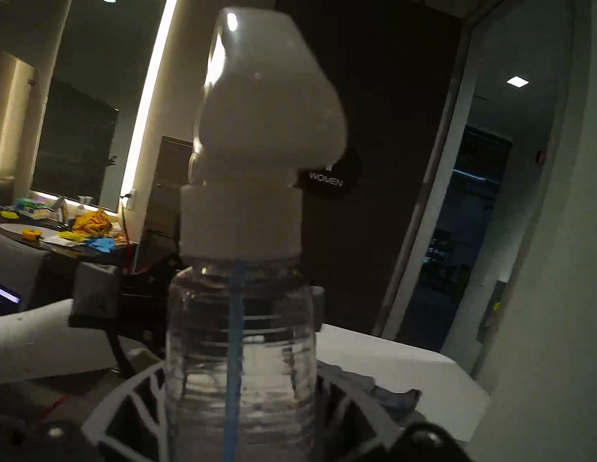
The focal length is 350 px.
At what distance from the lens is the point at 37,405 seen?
3.965 ft

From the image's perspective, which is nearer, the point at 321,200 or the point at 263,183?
the point at 263,183

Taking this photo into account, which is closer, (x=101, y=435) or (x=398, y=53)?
(x=101, y=435)

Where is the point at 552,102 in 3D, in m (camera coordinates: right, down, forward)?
(2.122, -1.083, 2.862)

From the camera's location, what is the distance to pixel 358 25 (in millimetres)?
1684

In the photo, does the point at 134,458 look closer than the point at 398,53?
Yes

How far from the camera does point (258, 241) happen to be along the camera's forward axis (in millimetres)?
76

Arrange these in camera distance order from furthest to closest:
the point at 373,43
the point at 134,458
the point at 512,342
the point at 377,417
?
the point at 373,43 → the point at 512,342 → the point at 377,417 → the point at 134,458

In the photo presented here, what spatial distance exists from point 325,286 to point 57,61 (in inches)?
81.50

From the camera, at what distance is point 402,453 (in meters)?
0.069

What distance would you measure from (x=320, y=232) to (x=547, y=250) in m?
1.045

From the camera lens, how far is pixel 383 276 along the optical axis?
1.808 metres

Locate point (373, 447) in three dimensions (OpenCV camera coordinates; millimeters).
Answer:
(18, 47, 73)

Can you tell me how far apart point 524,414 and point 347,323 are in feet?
4.757

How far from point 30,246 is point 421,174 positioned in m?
1.777

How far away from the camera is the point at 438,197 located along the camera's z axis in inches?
72.27

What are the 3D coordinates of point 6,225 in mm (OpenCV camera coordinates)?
(-1390, -57, 1435)

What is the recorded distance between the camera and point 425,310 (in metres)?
4.165

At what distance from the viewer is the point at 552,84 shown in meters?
2.592

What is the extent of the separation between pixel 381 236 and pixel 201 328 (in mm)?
1764

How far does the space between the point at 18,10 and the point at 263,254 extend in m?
2.879

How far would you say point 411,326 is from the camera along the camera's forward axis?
13.613 ft

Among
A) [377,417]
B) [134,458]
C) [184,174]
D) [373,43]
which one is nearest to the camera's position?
[134,458]
